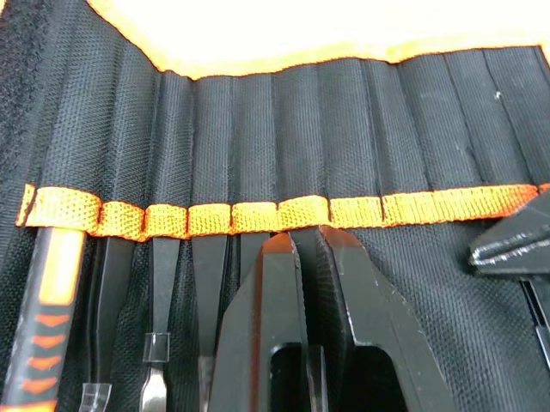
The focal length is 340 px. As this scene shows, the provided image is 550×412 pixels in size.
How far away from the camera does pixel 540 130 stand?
10.3 cm

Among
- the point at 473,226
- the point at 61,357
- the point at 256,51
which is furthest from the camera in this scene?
the point at 256,51

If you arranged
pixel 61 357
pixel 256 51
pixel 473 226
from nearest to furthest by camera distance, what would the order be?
pixel 61 357, pixel 473 226, pixel 256 51

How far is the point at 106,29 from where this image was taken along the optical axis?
0.106 metres

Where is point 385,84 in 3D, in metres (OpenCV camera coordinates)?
(0.038, -0.042, 0.117)

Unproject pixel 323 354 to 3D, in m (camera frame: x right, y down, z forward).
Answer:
(0.011, 0.033, 0.075)

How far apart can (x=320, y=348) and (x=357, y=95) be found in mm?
80

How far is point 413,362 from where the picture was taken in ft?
0.183

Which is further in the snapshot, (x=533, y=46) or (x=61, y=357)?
(x=533, y=46)

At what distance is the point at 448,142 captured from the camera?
105mm

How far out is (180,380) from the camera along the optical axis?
0.088 m

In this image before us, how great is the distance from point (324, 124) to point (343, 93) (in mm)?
14

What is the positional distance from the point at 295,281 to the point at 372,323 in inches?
0.68

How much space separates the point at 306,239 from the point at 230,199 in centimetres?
2.6

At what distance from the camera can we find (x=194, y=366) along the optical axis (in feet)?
0.292

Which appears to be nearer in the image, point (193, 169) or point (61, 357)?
point (61, 357)

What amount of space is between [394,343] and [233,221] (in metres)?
0.057

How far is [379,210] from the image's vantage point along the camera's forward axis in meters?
0.098

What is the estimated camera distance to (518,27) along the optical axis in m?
0.125

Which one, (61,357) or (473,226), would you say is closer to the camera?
(61,357)

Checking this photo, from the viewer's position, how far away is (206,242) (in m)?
0.098

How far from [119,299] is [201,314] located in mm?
22

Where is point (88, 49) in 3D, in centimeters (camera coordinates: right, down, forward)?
(-5.6, -4.7, 10.1)
